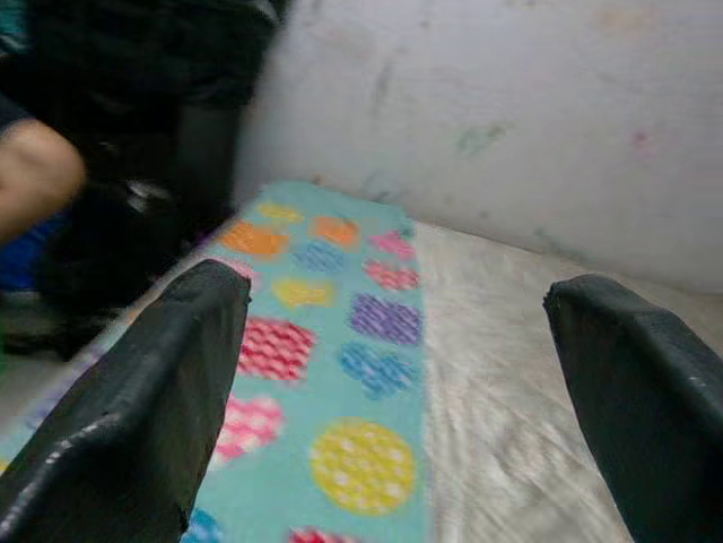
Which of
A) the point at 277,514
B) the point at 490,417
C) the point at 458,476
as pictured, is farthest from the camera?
the point at 490,417

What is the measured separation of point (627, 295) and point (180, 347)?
0.252ft

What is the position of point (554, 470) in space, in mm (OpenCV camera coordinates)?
(261, 275, 627)

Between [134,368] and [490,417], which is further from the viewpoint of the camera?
[490,417]

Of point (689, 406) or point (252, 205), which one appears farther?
point (252, 205)

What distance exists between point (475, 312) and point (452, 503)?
48.4cm

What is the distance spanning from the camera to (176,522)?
0.07 m

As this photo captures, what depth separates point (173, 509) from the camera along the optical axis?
0.07 meters

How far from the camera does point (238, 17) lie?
1.00m

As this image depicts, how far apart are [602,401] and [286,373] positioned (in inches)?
24.42

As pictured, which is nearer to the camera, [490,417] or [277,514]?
[277,514]

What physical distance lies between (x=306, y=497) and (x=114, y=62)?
0.94 metres

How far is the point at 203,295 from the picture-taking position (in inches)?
3.15

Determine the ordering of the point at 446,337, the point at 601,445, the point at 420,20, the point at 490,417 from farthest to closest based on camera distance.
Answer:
the point at 420,20
the point at 446,337
the point at 490,417
the point at 601,445

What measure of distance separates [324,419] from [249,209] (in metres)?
0.67

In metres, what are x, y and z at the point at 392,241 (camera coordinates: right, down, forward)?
(0.078, -0.067, 1.186)

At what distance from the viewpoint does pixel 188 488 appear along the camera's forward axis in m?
0.07

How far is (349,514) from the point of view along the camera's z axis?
50.0 cm

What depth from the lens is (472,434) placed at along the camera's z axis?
0.65 meters

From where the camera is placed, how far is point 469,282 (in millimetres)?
1096

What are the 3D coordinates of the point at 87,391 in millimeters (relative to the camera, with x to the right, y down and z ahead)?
(-35, 16, 58)

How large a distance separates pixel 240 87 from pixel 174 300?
1.10 metres

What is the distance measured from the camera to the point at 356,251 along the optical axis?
1080 millimetres
